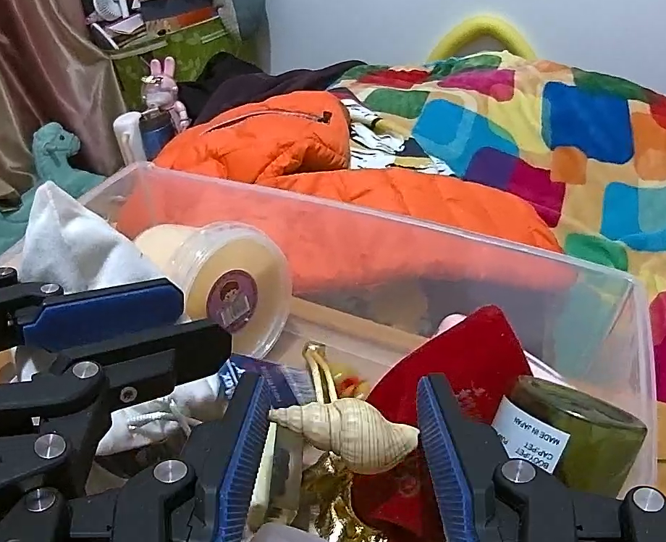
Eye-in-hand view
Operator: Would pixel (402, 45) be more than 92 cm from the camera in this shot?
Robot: Yes.
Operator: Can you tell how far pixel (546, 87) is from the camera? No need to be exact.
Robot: 64 cm.
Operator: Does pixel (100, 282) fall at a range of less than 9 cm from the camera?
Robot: No.
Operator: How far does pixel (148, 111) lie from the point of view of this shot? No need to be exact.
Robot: 99 cm.
